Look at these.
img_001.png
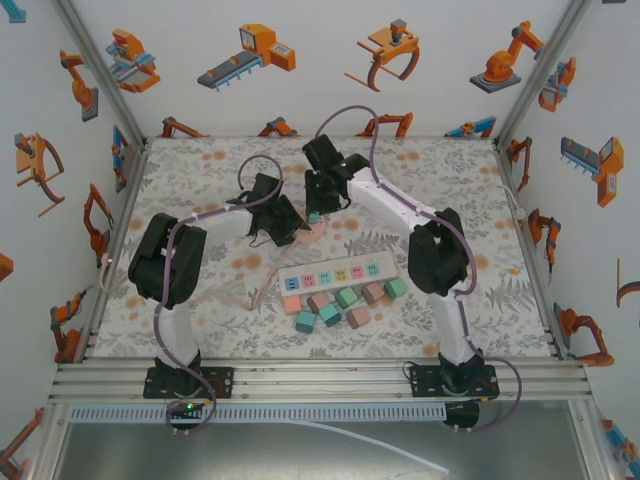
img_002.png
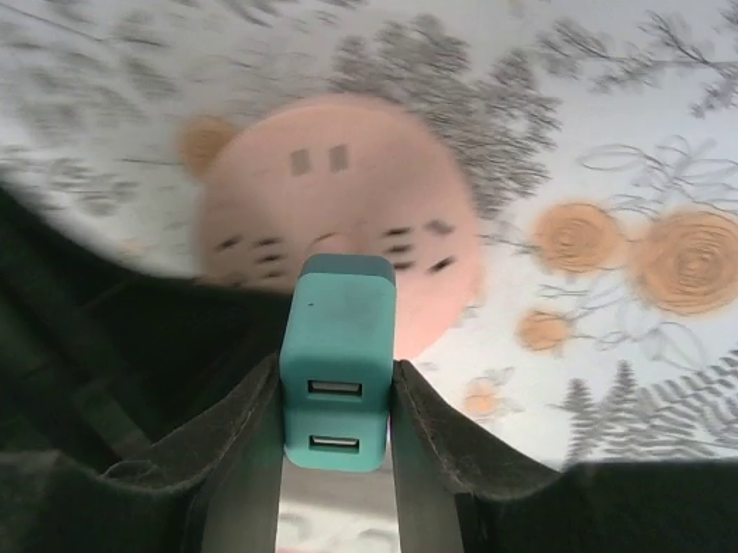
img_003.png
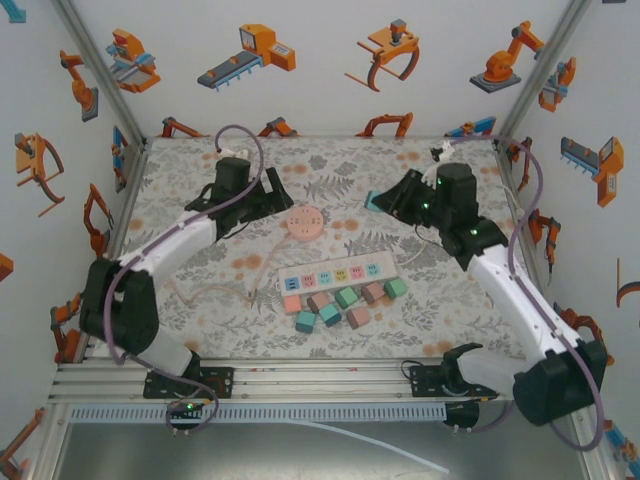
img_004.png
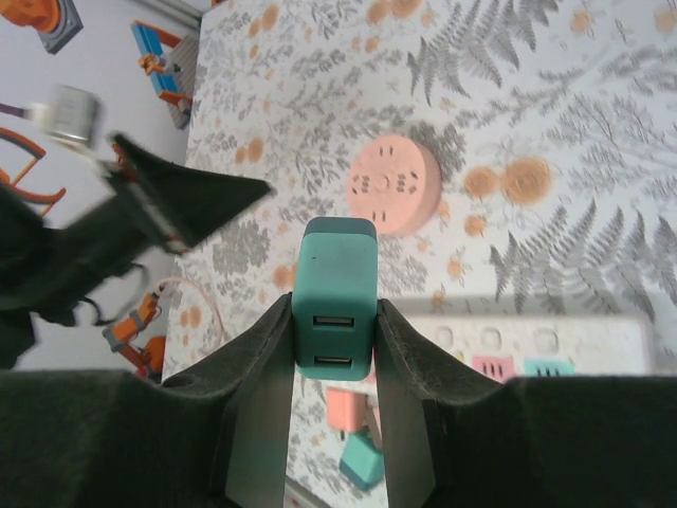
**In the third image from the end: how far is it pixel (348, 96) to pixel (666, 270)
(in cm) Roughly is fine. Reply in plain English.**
It's about 13 centimeters.

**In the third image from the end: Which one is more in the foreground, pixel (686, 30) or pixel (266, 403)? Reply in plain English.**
Pixel (266, 403) is closer to the camera.

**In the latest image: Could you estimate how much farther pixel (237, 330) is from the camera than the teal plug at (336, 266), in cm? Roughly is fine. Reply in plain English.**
50 centimeters farther.

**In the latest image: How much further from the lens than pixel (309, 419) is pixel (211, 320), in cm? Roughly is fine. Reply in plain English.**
My estimate is 17 centimeters.

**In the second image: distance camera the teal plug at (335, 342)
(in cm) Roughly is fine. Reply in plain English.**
Maybe 13 centimeters.

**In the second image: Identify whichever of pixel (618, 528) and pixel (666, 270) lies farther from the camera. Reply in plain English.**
Pixel (666, 270), I'd say.

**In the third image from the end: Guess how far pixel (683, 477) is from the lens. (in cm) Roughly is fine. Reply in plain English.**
The depth is 3 centimeters.

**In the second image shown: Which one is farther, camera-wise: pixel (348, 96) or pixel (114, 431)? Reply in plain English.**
The farther one is pixel (348, 96).

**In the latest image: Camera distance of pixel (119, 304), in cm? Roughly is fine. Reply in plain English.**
About 79 centimeters from the camera.

